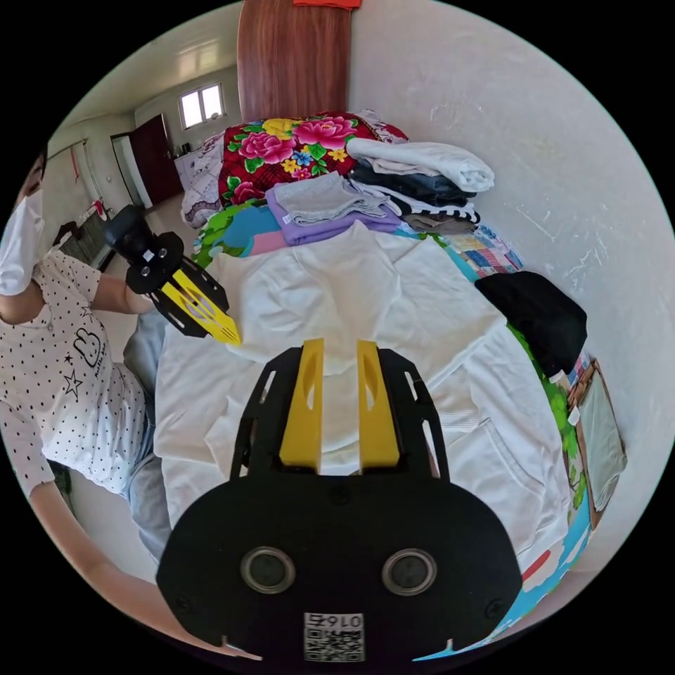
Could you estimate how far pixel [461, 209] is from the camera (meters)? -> ~0.490 meters
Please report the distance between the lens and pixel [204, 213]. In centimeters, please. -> ~55.2 centimeters
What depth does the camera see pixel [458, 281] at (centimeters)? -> ~36.7 centimeters
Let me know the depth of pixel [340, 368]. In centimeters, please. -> ~26.0 centimeters
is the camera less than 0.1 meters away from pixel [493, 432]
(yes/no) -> no
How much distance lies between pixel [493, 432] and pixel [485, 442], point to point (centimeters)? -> ~2.2 centimeters
